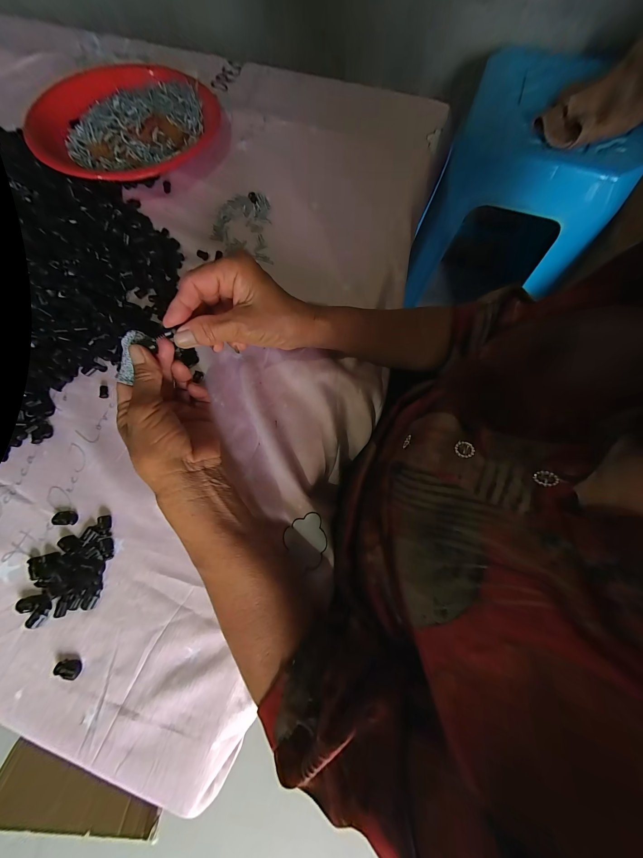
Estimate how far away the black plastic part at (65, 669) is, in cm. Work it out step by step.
Edges: (53, 669), (82, 669)
Real span ≈ 2.7 cm
Apparent span = 82 - 53 = 29 px
Focal length ≈ 270 px
Distance from the camera = focal length * real span / apparent span = 270 * 2.7 / 29 = 25.1 cm
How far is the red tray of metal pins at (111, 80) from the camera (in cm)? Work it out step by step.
Edges: (23, 123), (221, 123)
Real span ≈ 28.6 cm
Apparent span = 221 - 23 = 198 px
Distance from the camera = focal length * real span / apparent span = 270 * 28.6 / 198 = 39.0 cm
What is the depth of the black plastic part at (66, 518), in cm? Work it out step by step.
Edges: (51, 520), (78, 517)
Real span ≈ 2.8 cm
Apparent span = sqrt((78 - 51)^2 + (520 - 517)^2) = 27 px
Distance from the camera = focal length * real span / apparent span = 270 * 2.8 / 27 = 28.0 cm
